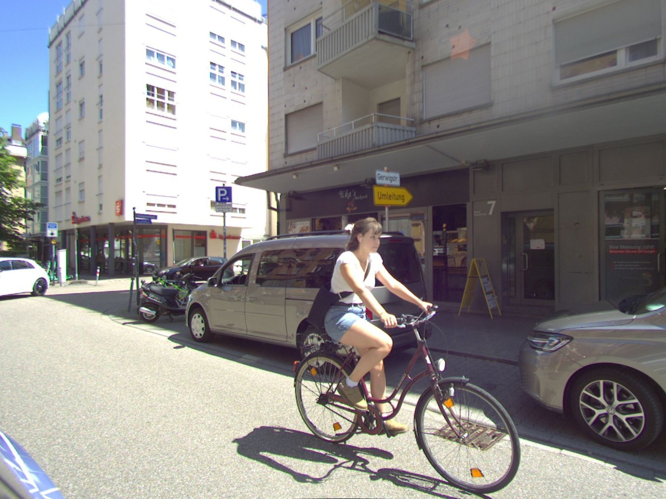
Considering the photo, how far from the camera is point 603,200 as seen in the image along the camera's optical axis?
7.73 m

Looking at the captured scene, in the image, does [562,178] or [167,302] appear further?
[167,302]

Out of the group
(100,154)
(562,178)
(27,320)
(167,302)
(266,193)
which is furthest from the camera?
(266,193)

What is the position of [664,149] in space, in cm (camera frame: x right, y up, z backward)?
(582, 171, -711)

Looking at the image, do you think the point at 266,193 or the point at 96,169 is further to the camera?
the point at 266,193

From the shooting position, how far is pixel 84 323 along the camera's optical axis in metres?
9.74

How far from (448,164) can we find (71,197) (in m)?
29.6

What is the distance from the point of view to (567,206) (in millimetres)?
8442

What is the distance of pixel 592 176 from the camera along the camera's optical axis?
310 inches

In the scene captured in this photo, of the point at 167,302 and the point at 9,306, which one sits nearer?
the point at 167,302

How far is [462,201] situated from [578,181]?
2.44 m

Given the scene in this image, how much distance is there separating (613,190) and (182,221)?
2270cm

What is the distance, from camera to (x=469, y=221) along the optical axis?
59.0ft

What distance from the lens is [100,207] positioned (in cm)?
2602

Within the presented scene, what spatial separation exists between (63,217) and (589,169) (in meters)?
34.4

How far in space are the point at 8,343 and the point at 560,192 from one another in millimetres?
10551

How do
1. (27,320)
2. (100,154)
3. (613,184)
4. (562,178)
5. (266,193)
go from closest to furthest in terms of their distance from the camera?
1. (613,184)
2. (562,178)
3. (27,320)
4. (100,154)
5. (266,193)

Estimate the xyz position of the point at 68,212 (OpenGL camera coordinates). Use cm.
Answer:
(-1919, 260, -3072)

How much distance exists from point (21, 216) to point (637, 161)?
1739 inches

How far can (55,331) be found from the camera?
338 inches

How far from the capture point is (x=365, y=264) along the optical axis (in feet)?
10.7

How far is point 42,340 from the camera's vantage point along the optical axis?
761cm

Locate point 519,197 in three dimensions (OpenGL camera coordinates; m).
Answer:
(4.01, 1.09, -8.79)
